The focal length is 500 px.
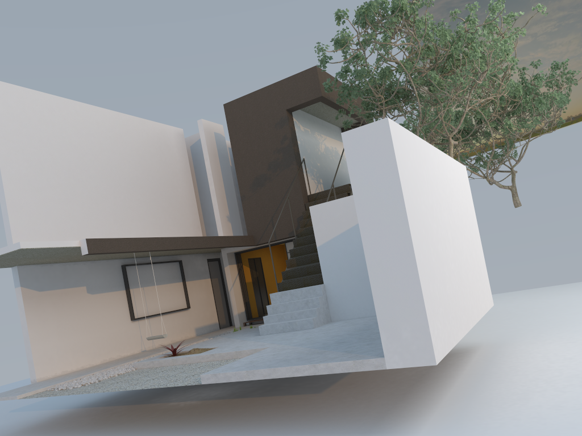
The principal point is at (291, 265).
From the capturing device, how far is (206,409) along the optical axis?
24.8 feet

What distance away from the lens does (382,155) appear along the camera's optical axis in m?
4.76

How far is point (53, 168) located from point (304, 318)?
606 centimetres

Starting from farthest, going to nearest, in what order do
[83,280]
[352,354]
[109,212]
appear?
1. [109,212]
2. [83,280]
3. [352,354]

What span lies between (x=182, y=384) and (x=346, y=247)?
14.1 ft

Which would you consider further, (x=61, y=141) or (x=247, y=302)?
(x=247, y=302)

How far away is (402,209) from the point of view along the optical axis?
15.4ft

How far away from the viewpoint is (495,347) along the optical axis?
26.4ft

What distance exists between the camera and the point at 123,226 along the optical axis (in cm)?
1172

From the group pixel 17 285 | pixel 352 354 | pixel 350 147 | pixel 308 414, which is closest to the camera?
pixel 350 147

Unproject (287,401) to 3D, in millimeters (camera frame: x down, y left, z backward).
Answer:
(1918, 44, -7085)

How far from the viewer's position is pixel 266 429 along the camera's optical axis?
5878 millimetres

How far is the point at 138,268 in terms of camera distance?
11.9 meters

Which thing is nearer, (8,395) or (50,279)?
(8,395)

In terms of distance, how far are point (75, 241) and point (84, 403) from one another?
12.1 feet

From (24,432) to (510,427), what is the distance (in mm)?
7640

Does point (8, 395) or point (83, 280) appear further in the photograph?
point (83, 280)

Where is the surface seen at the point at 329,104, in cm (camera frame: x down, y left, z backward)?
(-397, -94, -1234)

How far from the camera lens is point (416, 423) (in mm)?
5080

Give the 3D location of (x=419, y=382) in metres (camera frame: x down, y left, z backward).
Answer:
(1.57, -1.72, -6.74)

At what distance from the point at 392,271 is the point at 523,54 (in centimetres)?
1907

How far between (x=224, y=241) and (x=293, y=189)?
6.94ft

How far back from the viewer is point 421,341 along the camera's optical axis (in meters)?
4.69
